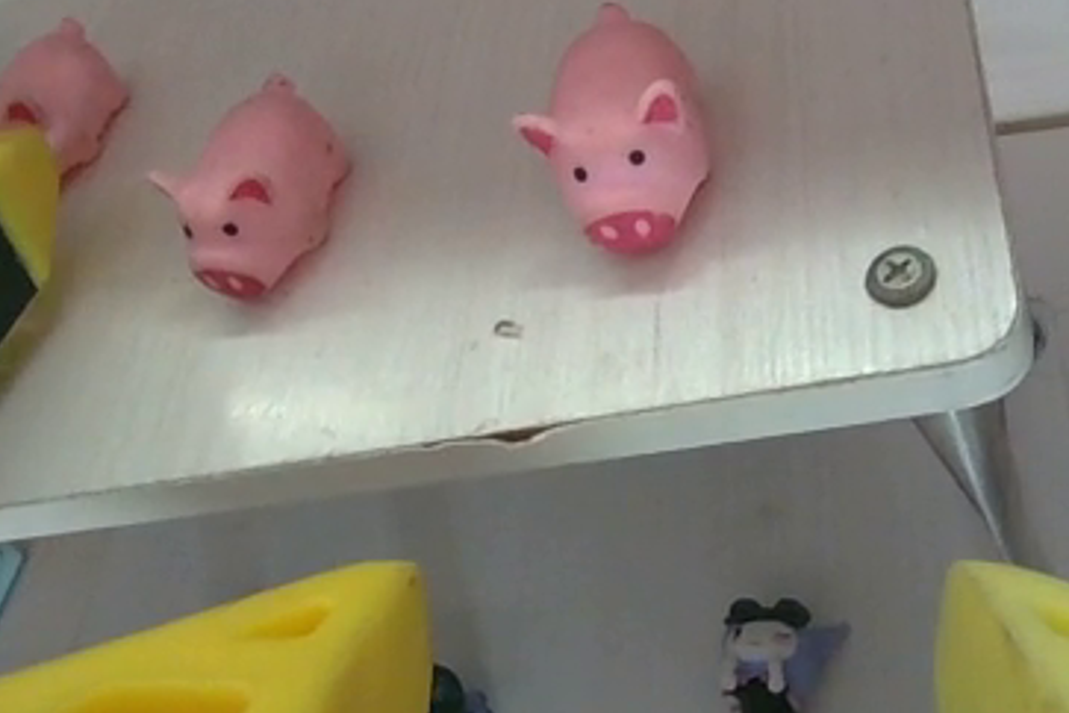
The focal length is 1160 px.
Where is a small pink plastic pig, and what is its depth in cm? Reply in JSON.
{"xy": [625, 139], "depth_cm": 21.3}
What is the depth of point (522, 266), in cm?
23.7
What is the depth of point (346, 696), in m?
0.07
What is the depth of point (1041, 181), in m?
0.62
